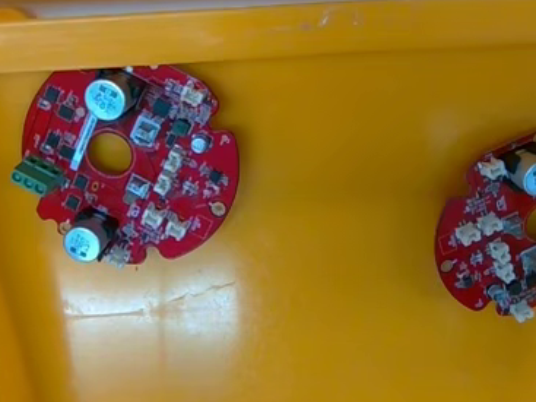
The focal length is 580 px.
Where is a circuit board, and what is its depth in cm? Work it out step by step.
Location: (173, 195)
Edges: (51, 171), (236, 159)
Apparent size = sqrt((236 - 51)^2 + (171 - 159)^2) = 185 px
Real size ≈ 7.8 cm
Distance from the camera = focal length * real size / apparent size = 580 * 7.8 / 185 = 24.5 cm
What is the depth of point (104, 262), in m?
0.27
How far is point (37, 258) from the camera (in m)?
0.27
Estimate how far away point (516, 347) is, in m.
0.30
